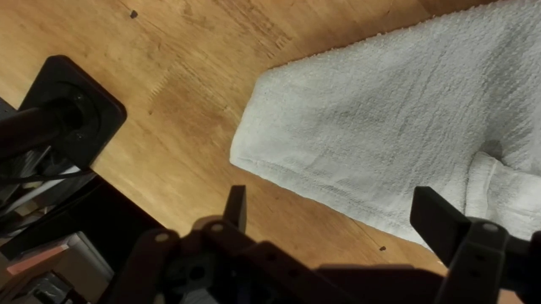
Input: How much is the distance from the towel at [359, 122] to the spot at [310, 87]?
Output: Approx. 5.0 cm.
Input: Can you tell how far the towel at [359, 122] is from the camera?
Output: Approx. 25.3 cm.
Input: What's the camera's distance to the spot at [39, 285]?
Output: Approx. 78.9 cm.
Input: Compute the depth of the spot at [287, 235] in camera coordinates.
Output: Approx. 30.0 cm.
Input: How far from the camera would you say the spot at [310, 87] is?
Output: Approx. 24.3 cm.
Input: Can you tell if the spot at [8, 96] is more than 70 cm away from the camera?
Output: No.
